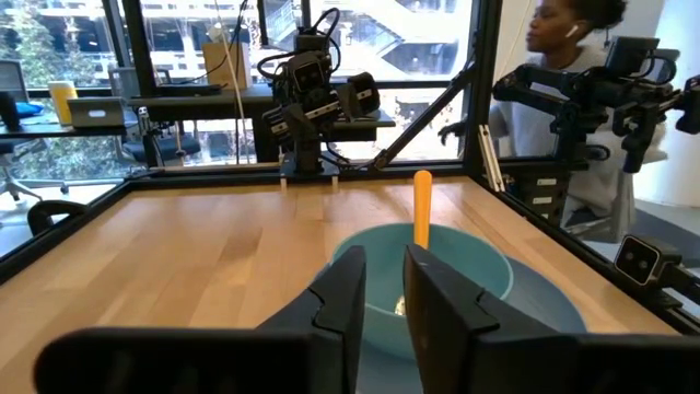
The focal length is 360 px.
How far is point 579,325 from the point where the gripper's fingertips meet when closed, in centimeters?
28.9

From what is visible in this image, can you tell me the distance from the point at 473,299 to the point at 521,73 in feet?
3.391

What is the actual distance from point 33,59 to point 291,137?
10.482ft

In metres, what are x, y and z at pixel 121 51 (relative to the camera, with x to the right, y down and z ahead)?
(-1.824, -1.172, 2.762)

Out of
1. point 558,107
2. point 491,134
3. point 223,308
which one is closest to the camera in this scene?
point 223,308

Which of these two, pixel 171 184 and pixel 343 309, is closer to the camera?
pixel 343 309

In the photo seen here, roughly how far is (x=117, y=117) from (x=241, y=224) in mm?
1505

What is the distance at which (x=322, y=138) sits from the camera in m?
0.731

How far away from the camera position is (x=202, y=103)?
1.052 metres

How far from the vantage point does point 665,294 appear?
37.2 cm

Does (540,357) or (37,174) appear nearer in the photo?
(540,357)

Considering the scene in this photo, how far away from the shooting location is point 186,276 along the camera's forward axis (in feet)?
1.417

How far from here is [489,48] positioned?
0.698m

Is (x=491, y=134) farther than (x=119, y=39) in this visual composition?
No

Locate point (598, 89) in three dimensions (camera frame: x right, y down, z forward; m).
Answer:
(0.487, -0.221, 0.695)

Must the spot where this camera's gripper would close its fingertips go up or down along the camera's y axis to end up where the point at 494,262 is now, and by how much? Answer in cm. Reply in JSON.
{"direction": "down", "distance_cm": 3.6}

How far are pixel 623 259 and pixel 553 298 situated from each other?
0.134 meters

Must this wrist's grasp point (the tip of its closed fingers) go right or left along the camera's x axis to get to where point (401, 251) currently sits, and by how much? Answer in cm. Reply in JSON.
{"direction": "right", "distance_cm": 4.3}

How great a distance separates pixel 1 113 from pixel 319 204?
203.2cm

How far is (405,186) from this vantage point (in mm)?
739

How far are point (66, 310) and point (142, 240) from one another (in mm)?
158

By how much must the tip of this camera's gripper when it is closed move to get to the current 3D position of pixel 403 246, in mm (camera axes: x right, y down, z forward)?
(44, 31, 279)

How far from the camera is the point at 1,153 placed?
226.6 cm

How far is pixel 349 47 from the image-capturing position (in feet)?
9.732

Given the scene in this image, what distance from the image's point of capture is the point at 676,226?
7.443 feet

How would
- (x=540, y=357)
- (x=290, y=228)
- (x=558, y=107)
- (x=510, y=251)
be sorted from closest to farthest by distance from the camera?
(x=540, y=357), (x=510, y=251), (x=290, y=228), (x=558, y=107)

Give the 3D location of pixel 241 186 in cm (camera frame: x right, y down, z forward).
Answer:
(-23.4, -3.0, 73.9)
